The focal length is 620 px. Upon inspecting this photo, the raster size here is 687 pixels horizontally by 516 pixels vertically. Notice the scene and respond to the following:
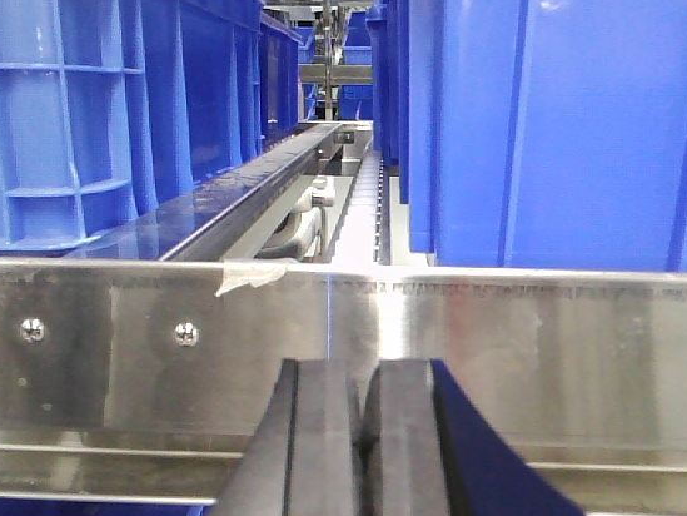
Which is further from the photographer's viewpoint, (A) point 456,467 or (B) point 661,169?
(B) point 661,169

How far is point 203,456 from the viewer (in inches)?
9.71

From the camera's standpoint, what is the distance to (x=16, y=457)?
25.3cm

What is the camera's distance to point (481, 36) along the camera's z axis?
0.220 metres

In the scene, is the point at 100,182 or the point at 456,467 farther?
the point at 100,182

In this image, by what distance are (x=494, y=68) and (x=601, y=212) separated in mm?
68

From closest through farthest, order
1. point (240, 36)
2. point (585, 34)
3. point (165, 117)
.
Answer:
point (585, 34) < point (165, 117) < point (240, 36)

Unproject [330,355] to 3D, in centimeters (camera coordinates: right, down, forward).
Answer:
(-0.5, 3.7, 23.7)

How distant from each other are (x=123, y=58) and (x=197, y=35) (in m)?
0.142

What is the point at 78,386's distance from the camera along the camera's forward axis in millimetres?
243

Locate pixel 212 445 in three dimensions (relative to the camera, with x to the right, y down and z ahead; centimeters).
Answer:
(-5.0, 7.1, 24.5)

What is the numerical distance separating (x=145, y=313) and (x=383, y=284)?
9.2cm

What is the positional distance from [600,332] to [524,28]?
116mm

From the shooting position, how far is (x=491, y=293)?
0.244m

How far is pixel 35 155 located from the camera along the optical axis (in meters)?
0.274

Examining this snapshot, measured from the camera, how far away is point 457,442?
0.088 meters

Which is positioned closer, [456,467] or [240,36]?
[456,467]

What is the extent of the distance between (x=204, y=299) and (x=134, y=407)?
48mm

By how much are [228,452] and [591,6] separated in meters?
0.211

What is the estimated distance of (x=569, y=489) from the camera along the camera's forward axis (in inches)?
9.33

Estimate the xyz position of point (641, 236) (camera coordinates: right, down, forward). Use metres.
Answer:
(0.116, -0.009, 0.241)

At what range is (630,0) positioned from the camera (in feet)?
0.700

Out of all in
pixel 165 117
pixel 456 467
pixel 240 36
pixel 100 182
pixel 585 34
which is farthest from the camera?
pixel 240 36
